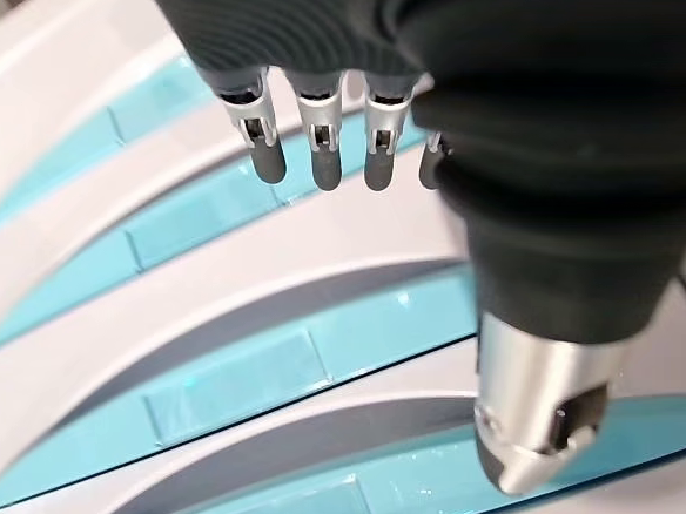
Give the 3D distance separating the blue drawer fronts near (233, 379) and pixel (663, 406). Report lengths in inches.
=> 6.8 inches
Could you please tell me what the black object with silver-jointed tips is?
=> It looks like a robotic hand with several fingers.
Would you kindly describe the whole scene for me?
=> A black robotic hand with metallic finger joints reaches in from the top and right of the view. Behind it are several pale, curved panels with shiny light-blue strips between them, running diagonally across the photo.
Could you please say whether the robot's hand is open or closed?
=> It appears open.
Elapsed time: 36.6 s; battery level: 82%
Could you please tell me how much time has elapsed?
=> The elapsed time is 36.6 s.
